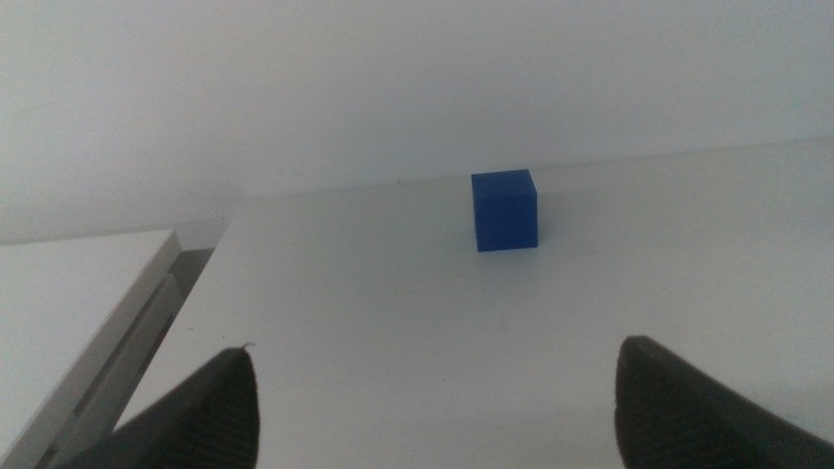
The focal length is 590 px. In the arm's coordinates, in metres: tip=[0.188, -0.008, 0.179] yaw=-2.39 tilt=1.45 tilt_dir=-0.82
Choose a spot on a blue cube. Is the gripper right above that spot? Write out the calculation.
Blue cube: at (504, 211)
Spot straight below the gripper: below the picture
Gap right in the picture ≈ 0.060 m
Gap up in the picture ≈ 0.348 m
Picture right, in the arm's axes = (cos(yaw), sin(yaw)) = (cos(-2.39), sin(-2.39)) = (-0.731, -0.683)
Picture up, in the arm's axes = (-sin(yaw), cos(yaw)) = (0.683, -0.731)
Move = gap right × picture right + gap up × picture up = 0.060 × (-0.731, -0.683) + 0.348 × (0.683, -0.731) = (0.194, -0.295) m
New position = tip + move = (0.188, -0.008) + (0.194, -0.295) = (0.382, -0.303) m
Distance to move = √(0.194² + (-0.295)²) = 0.353 m
Lined up (within 0.02 m)? 0.353 ≥ 0.02, so no
